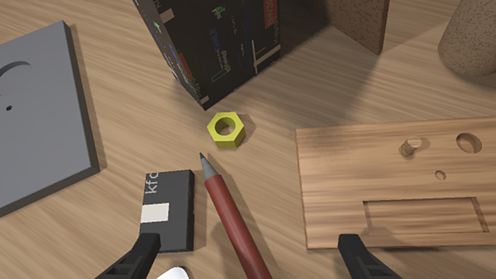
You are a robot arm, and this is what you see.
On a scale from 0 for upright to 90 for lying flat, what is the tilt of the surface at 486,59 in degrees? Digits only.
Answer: 7
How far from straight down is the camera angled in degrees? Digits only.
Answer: 27
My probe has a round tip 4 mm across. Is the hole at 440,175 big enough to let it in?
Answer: Yes.
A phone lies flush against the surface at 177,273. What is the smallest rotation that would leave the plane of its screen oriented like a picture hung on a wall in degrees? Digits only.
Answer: 90
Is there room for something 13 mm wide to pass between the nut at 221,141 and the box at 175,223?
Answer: Yes.
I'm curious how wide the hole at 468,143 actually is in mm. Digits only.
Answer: 16
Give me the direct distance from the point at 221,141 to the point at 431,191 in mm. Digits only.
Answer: 146
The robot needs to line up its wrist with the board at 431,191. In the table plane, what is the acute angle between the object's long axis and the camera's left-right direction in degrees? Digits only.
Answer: 1
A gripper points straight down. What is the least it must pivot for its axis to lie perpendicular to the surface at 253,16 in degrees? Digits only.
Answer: 90
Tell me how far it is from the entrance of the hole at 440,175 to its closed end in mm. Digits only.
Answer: 3
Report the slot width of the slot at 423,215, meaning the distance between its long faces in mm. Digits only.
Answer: 21
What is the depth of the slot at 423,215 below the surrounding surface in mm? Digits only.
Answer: 6
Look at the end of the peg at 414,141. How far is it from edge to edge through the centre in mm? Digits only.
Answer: 8
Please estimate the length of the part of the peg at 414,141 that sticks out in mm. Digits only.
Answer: 15
